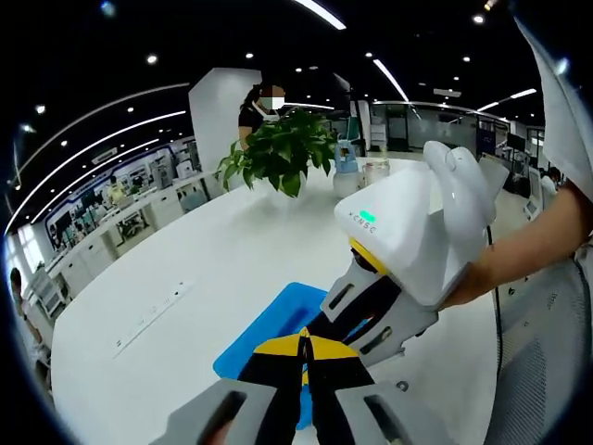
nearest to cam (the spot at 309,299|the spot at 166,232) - the spot at 309,299
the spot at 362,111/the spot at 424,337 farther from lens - the spot at 362,111
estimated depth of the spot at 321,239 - 46.9 cm
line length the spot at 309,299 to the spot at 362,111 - 638.4 cm
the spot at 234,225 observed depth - 62.0 cm
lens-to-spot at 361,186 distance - 64.1 cm
